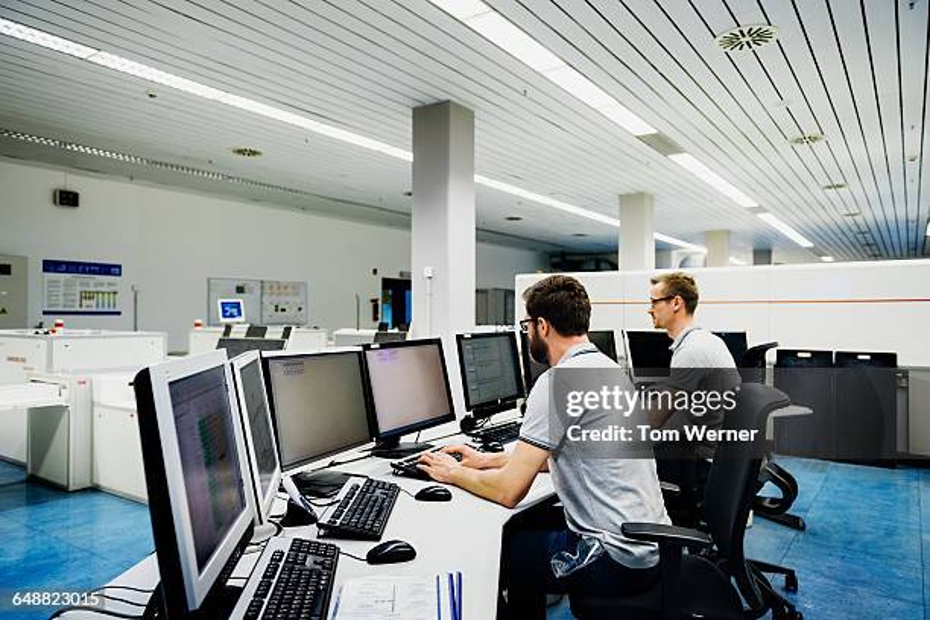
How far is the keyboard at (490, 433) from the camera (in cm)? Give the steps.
Edges: (466, 434), (520, 425)
True size ≈ 26.4 cm
Size in the image = √((520 - 466)² + (434 - 425)²) = 55 px
Focal length ≈ 600 px
Depth = focal length · true size / size in the image = 600 · 26.4 / 55 = 288.0 cm
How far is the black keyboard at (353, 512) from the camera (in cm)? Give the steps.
Edges: (319, 518), (390, 518)
True size ≈ 20.2 cm
Size in the image = 390 - 319 = 71 px
Depth = focal length · true size / size in the image = 600 · 20.2 / 71 = 170.7 cm
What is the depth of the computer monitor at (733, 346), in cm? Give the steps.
Edges: (716, 331), (741, 366)
True size ≈ 33.6 cm
Size in the image = √((741 - 716)² + (366 - 331)²) = 43 px
Depth = focal length · true size / size in the image = 600 · 33.6 / 43 = 468.8 cm
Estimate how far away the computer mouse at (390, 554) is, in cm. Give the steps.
Edges: (365, 556), (416, 551)
True size ≈ 12.4 cm
Size in the image = √((416 - 365)² + (556 - 551)²) = 51 px
Depth = focal length · true size / size in the image = 600 · 12.4 / 51 = 145.9 cm
